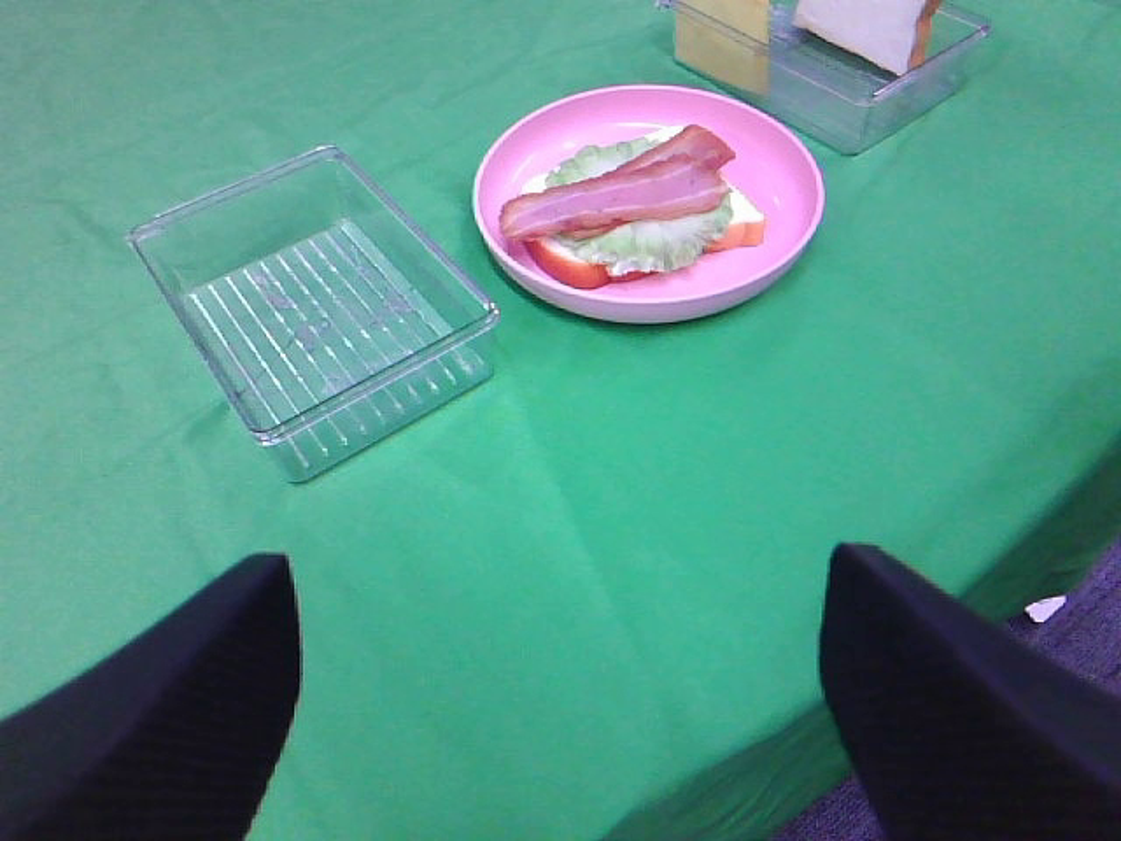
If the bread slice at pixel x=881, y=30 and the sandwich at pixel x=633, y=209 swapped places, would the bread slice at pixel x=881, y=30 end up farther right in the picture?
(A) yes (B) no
B
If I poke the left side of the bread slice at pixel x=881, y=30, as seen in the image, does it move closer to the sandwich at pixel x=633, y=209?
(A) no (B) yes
A
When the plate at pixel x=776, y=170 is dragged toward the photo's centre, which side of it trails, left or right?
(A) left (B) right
B
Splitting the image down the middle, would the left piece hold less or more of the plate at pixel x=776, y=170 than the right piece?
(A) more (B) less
B
